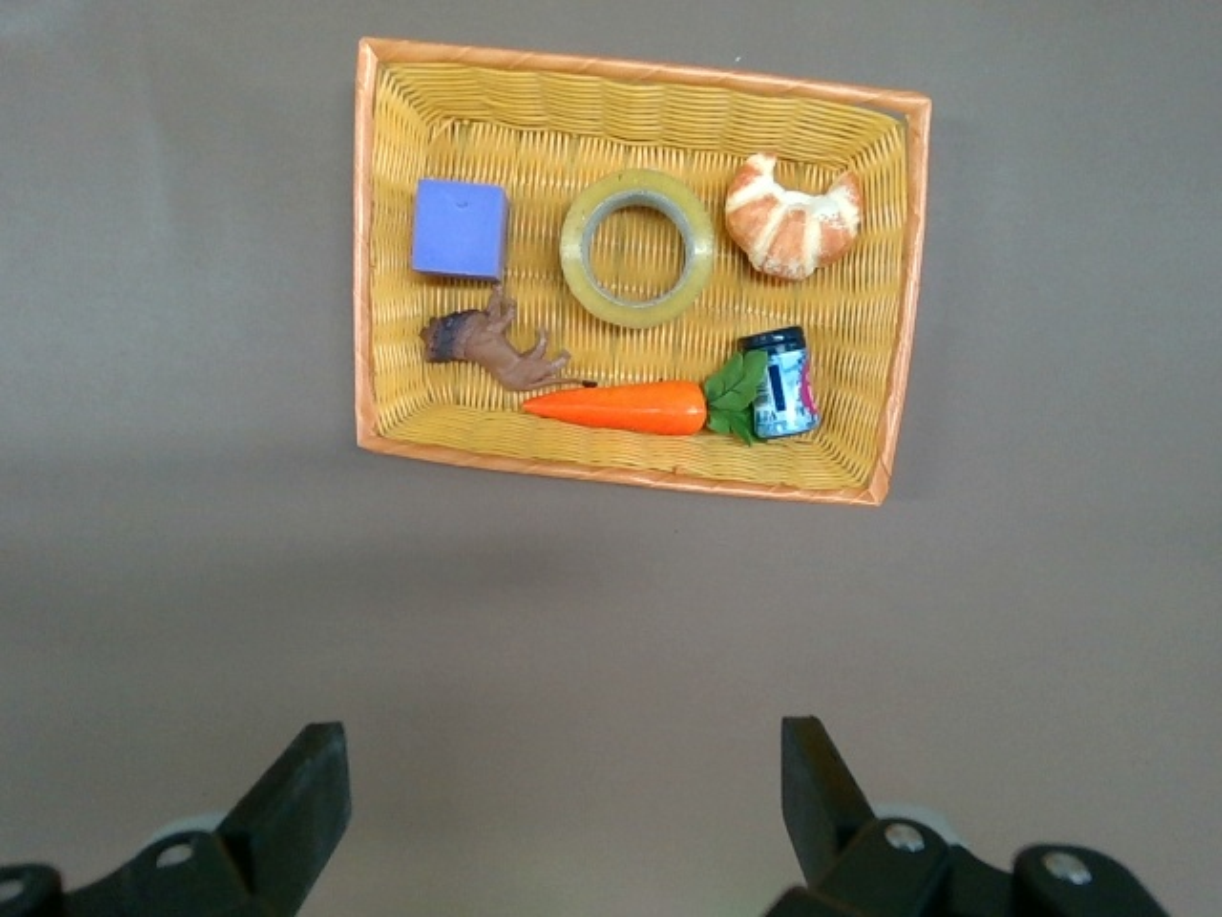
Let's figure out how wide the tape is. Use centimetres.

11.6 cm

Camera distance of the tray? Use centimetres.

49.5 cm

